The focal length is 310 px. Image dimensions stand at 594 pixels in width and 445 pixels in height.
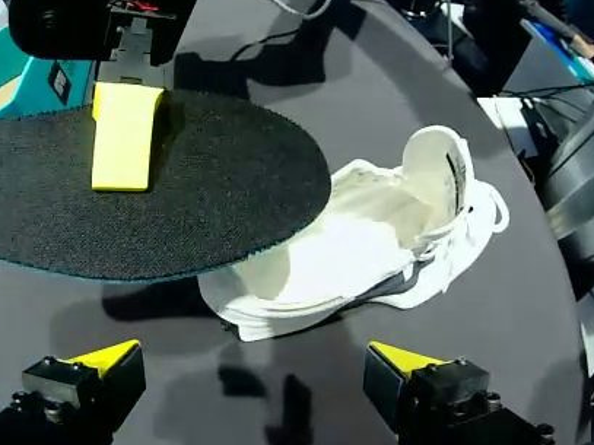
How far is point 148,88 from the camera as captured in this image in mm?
96

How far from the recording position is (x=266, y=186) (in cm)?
12.9

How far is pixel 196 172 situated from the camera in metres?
0.12

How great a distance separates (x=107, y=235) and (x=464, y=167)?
0.16 meters

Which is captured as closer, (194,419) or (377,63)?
(194,419)

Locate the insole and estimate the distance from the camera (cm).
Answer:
(31, 202), 7.6 cm

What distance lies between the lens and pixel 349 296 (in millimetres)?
192

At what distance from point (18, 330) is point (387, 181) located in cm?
41.7

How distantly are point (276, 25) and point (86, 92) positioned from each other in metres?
0.34

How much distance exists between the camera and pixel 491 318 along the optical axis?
0.904 ft

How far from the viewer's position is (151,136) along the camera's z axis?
0.10 metres

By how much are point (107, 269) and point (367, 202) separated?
213mm

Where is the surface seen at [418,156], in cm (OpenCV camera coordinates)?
(7.5, -4.1, 17.7)

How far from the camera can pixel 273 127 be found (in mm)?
148

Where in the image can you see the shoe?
[381,245]

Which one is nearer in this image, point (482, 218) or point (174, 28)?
point (174, 28)

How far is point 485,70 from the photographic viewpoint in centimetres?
128.8

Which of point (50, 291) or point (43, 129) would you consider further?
point (50, 291)

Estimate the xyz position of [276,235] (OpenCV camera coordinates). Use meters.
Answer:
(-0.008, 0.005, 0.121)
